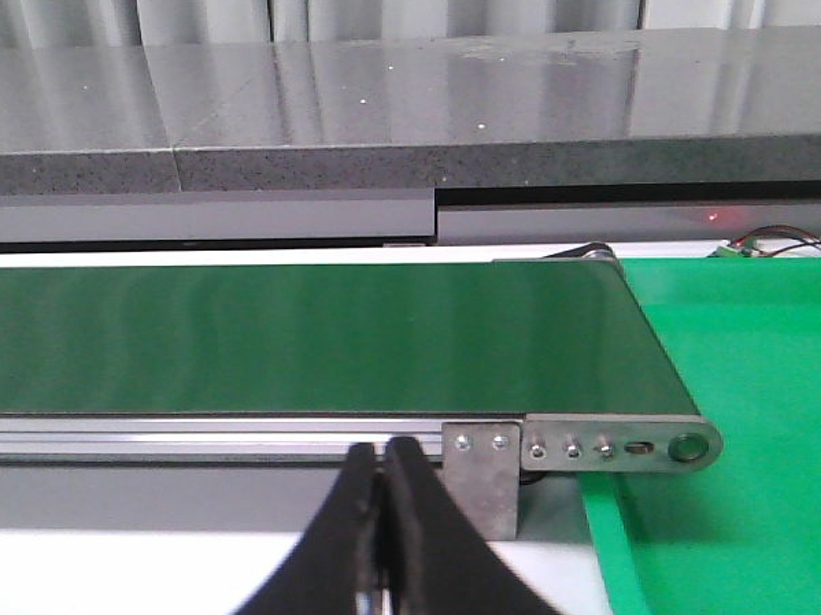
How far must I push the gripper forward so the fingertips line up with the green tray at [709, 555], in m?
0.147 meters
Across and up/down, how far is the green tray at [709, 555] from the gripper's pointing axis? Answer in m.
0.143 meters right; 0.138 meters down
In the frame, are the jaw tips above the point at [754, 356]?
no
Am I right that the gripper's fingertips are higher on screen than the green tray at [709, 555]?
yes
